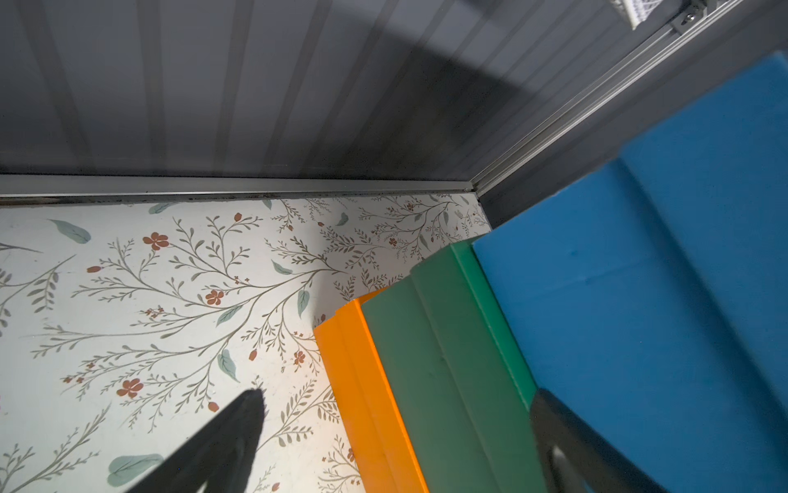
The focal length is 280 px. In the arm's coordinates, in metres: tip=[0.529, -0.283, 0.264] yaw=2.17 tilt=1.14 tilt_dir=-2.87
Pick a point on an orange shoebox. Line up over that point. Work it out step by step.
Orange shoebox: at (390, 469)
Going straight down, the gripper lands at: (249, 424)
Offset right in the image ≈ 0.114 m
Offset up in the image ≈ -0.033 m
Image right, in the arm's axes = (cos(yaw), sin(yaw)) = (cos(2.17), sin(2.17)) = (-0.564, 0.826)
Image up, in the arm's axes = (-sin(yaw), cos(yaw)) = (-0.826, -0.564)
Move = offset right × image right + offset up × image up = 0.114 × (-0.564, 0.826) + (-0.033) × (-0.826, -0.564) = (-0.037, 0.113) m
Goal = tip + move = (0.529, -0.283) + (-0.037, 0.113) = (0.492, -0.170) m
Distance to move = √((-0.037)² + 0.113²) = 0.119 m
Lined up to begin with (within 0.02 m)? 0.119 ≥ 0.02, so no
